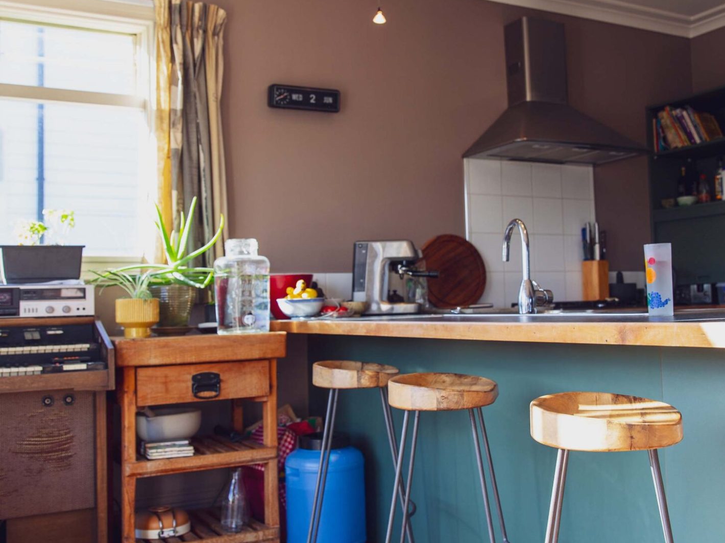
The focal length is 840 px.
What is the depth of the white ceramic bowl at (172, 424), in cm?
306.6
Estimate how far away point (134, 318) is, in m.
3.17
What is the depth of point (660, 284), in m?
2.16
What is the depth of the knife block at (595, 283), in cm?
487.9
